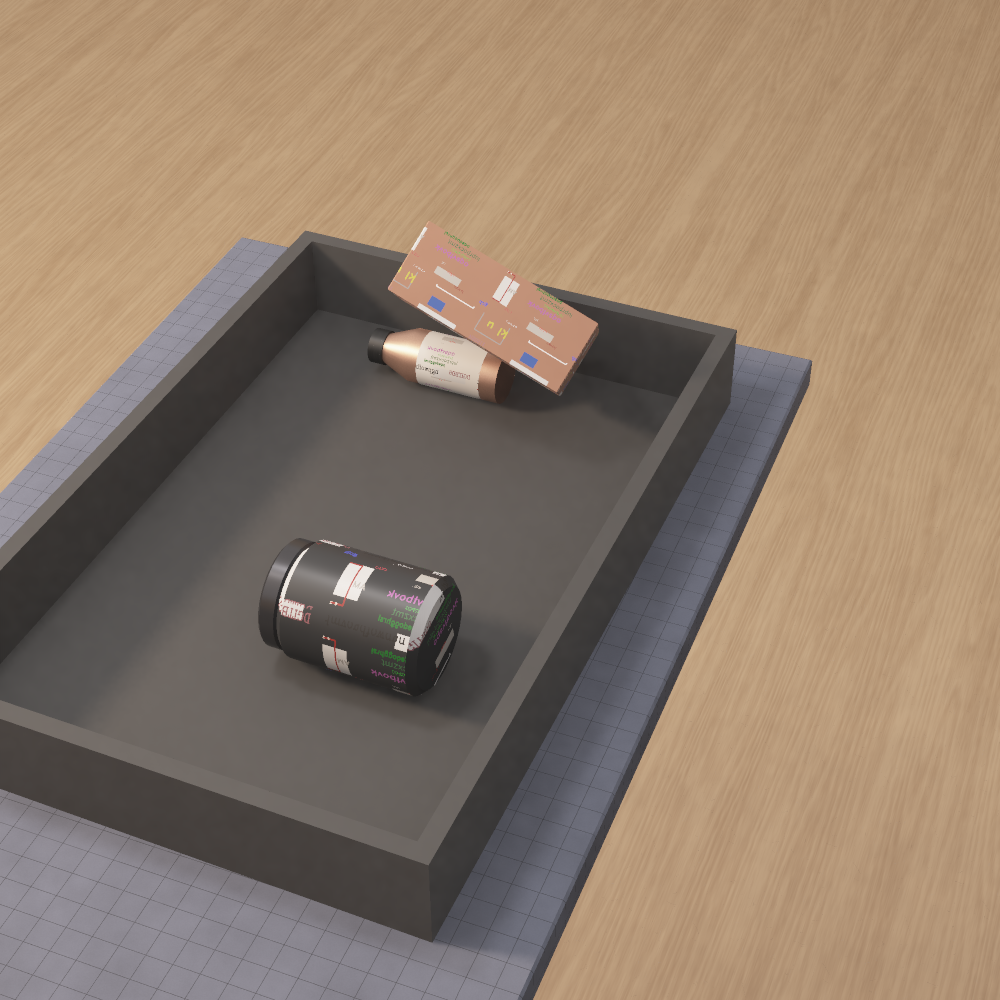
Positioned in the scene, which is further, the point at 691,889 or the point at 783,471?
the point at 783,471

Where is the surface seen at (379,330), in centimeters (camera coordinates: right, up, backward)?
(-10.3, 14.5, -156.5)

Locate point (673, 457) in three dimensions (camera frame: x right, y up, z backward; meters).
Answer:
(0.133, 0.033, -1.406)

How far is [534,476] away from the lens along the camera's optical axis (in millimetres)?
1472

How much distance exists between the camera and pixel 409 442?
1507mm

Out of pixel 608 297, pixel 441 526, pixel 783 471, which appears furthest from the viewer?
pixel 608 297

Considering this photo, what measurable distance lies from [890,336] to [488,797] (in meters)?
2.205

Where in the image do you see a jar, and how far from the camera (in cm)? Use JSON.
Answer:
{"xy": [360, 614], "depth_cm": 124.1}

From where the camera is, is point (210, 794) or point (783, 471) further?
point (783, 471)

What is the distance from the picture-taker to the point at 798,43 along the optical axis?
4.074 meters

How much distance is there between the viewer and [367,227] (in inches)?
137.47

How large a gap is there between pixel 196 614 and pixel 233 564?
0.193 ft

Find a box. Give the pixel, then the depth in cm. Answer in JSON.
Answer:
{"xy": [494, 308], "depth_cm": 142.4}

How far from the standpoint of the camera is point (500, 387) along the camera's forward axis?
5.024 ft

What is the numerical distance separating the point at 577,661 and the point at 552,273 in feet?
7.032

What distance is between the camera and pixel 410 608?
1234 millimetres

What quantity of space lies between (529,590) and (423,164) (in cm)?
242.7

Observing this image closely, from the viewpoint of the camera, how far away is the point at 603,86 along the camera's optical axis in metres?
3.924

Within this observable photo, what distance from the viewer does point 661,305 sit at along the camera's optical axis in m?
3.282
